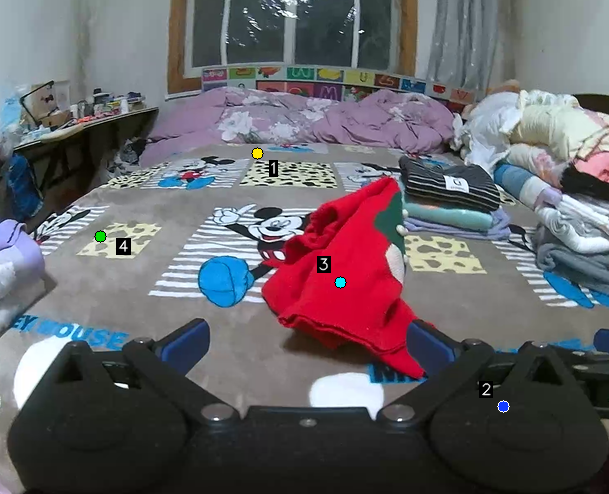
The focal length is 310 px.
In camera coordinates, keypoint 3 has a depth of 12 inches.
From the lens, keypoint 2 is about 2 inches away.
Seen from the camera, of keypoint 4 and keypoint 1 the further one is keypoint 1.
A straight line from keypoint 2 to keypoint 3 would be 10 inches long.
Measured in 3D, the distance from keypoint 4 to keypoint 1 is 30 inches.
